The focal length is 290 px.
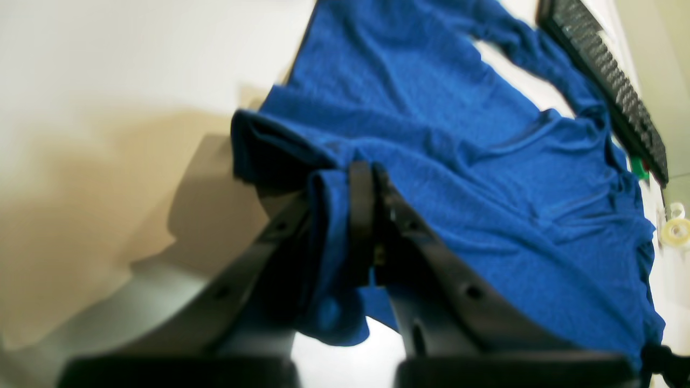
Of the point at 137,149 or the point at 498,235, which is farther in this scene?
the point at 498,235

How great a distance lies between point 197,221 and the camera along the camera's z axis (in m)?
0.144

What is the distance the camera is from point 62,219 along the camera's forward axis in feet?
0.391

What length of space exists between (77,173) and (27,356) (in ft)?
0.237

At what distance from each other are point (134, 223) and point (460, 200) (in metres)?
0.198

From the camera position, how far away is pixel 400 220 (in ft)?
0.285

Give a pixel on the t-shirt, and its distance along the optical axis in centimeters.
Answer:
[457,161], 22.4 centimeters

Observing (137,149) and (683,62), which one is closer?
(137,149)

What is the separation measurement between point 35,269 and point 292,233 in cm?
11.3

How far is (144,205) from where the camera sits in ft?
0.441

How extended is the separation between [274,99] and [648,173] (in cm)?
71.7

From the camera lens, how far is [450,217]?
0.698 feet

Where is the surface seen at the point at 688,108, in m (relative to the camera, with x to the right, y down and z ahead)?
(0.751, -0.198, 0.633)

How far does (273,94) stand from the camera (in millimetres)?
173

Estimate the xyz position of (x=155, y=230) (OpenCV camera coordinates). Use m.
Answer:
(-0.090, 0.016, 0.135)

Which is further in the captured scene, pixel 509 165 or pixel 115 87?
pixel 509 165

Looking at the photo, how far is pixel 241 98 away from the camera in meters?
0.167

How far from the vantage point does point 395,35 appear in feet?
0.733
